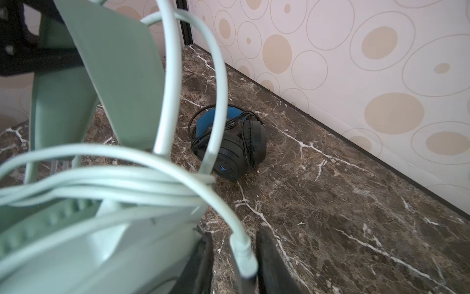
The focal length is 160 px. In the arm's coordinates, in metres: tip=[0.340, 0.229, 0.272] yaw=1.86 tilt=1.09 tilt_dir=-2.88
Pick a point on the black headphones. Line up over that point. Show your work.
Black headphones: pixel (242, 152)
Spot straight below the gripper: (232, 239)
Gap right in the picture ≈ 0.026 m
Gap up in the picture ≈ 0.165 m
Picture right, in the arm's axes = (cos(yaw), sin(yaw)) = (cos(1.86), sin(1.86)) = (-0.285, 0.958)
Picture up, in the arm's axes = (-sin(yaw), cos(yaw)) = (-0.958, -0.285)
Move = gap right × picture right + gap up × picture up = 0.026 × (-0.285, 0.958) + 0.165 × (-0.958, -0.285) = (-0.165, -0.022) m
Target = tip + move = (0.340, 0.229) + (-0.165, -0.022) = (0.175, 0.207) m
Length of the move = √((-0.165)² + (-0.022)²) = 0.166 m
Lined up already (within 0.02 m)? 0.166 ≥ 0.02, so no
